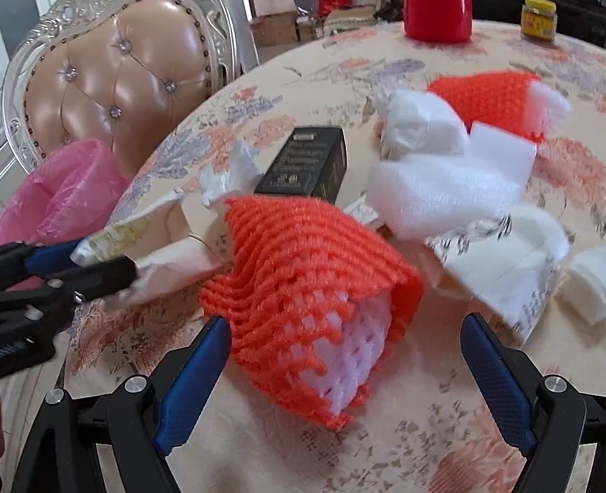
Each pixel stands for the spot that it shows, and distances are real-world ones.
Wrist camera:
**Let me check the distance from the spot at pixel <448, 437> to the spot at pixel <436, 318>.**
6.5 cm

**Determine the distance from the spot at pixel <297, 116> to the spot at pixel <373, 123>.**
8.9 cm

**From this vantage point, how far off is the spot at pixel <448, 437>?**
11.8 cm

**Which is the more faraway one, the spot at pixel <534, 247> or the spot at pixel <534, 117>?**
The spot at pixel <534, 117>

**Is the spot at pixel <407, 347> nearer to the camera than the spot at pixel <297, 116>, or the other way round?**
The spot at pixel <407, 347>

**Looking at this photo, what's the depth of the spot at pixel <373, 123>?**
29.9 cm

